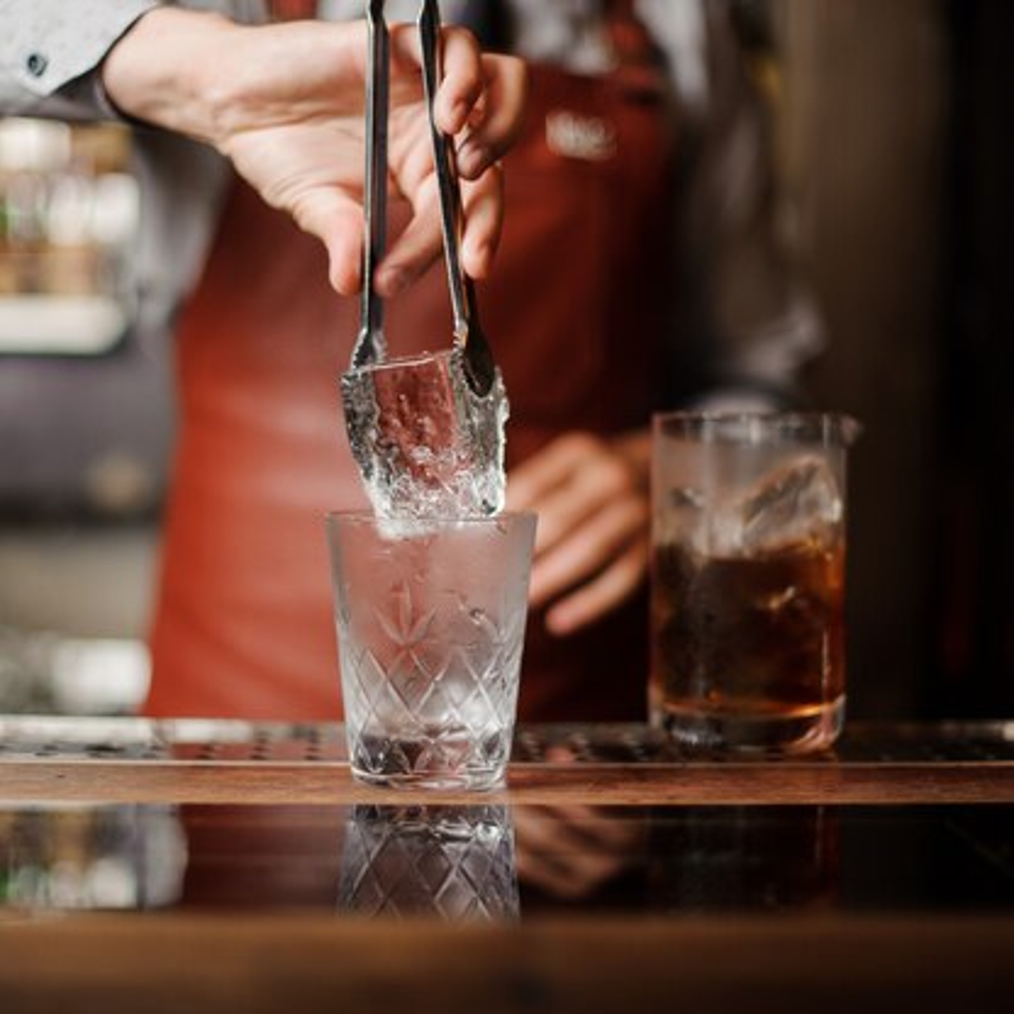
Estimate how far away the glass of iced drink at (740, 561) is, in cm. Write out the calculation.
Edges: (755, 411), (742, 750)
Physical size ≈ 20.5 cm
Size in the image = √((755 − 742)² + (750 − 411)²) = 339 px
Focal length ≈ 1720 px
Depth = focal length × physical size ÷ size in the image = 1720 × 20.5 ÷ 339 = 104.0 cm
